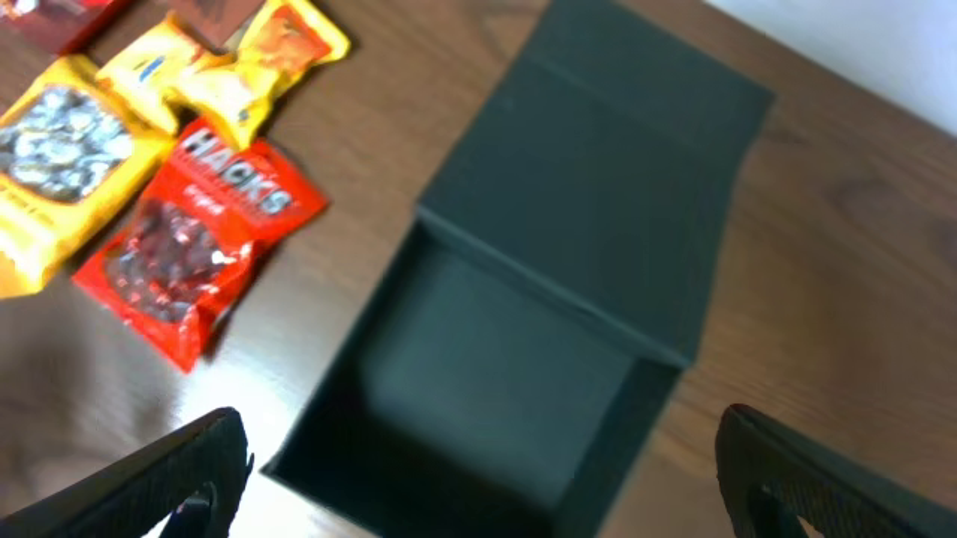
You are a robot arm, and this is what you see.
To pan the camera from the yellow packet seen at column 81, row 151 toward the red packet seen at column 228, row 201, which way should it not turn, right or left?
Answer: left
Someone behind the camera is looking at the yellow packet seen at column 81, row 151. Which way should they turn their head to see the red packet seen at column 228, row 201, left or right?
Answer: right
